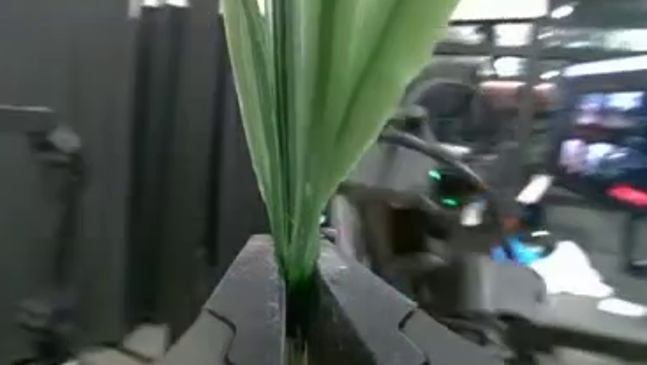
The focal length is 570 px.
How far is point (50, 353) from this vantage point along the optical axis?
872 millimetres

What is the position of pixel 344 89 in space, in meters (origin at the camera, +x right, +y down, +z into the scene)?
(0.003, -0.015, 0.093)

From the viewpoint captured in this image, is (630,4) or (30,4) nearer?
(30,4)

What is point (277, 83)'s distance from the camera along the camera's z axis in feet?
0.301

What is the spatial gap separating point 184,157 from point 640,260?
81.98 inches

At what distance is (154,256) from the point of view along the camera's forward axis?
116.41 inches

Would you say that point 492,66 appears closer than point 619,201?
No

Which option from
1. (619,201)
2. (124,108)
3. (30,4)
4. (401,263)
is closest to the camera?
(401,263)

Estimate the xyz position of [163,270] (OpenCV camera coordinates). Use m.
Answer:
(-0.866, 0.473, 3.000)

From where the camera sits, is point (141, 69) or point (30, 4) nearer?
point (30, 4)

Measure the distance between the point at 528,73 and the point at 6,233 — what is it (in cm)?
290.2

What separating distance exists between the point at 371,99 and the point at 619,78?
1362 mm

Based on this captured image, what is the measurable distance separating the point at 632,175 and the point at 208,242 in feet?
7.643

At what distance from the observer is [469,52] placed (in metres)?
3.525

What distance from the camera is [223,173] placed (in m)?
3.001

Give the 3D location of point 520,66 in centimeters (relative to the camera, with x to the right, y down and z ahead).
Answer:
(112.6, -67.8, 345.1)

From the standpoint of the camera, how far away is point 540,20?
3.391 metres

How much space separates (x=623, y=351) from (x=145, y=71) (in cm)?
227.8

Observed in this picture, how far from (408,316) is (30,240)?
2.665 meters

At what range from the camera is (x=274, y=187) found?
0.096 m

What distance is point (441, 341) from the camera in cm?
6.9

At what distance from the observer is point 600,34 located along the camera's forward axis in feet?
10.861

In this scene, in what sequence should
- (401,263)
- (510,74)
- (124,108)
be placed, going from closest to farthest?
1. (401,263)
2. (124,108)
3. (510,74)
